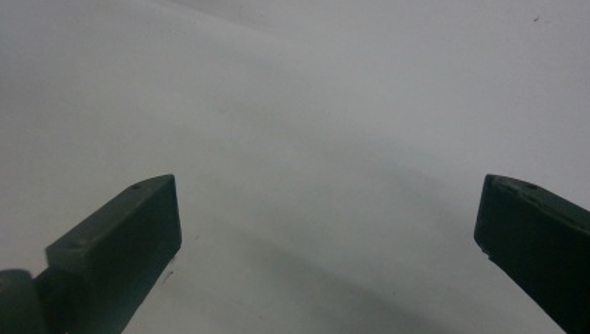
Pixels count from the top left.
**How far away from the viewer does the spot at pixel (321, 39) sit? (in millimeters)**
about 184 millimeters

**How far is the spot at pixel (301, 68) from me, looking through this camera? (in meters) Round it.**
about 0.17 meters

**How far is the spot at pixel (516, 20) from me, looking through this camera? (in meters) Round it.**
about 0.18 meters

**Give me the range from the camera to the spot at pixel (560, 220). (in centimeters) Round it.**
about 7 centimeters

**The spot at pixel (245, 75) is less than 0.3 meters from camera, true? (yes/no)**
yes

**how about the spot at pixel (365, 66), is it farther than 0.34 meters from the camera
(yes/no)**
no

